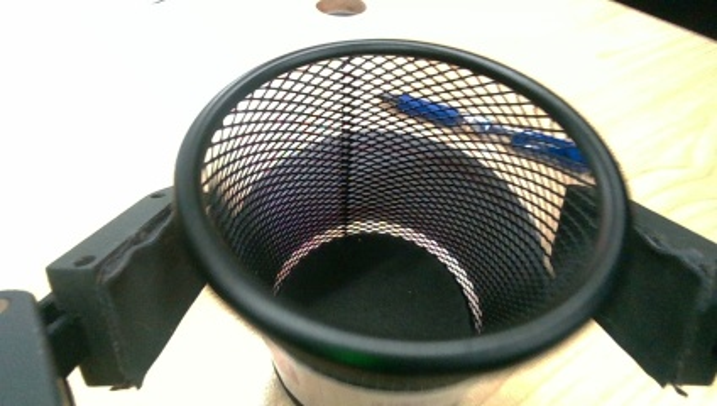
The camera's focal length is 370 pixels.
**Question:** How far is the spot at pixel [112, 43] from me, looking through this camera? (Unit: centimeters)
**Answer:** 29.1 centimetres or so.

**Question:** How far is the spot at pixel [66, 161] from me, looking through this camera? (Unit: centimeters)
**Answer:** 20.7 centimetres or so.

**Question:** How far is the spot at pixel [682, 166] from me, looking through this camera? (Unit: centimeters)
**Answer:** 22.0 centimetres or so.

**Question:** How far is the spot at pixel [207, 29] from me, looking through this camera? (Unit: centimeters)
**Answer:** 30.9 centimetres or so.

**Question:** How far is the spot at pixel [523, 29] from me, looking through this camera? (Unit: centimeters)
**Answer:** 32.6 centimetres or so.

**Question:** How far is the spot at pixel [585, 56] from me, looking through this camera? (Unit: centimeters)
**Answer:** 29.9 centimetres or so.

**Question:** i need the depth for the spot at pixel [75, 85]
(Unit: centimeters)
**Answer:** It's roughly 25.4 centimetres from the lens.

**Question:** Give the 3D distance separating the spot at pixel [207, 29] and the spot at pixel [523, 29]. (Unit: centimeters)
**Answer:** Around 27.6 centimetres, point to point.

